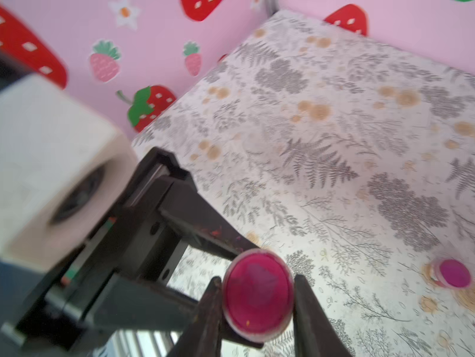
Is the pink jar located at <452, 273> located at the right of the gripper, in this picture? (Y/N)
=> Y.
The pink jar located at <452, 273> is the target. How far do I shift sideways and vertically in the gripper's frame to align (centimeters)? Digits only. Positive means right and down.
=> [25.3, 13.3]
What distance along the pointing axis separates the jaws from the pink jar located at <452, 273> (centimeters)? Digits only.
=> 11.7
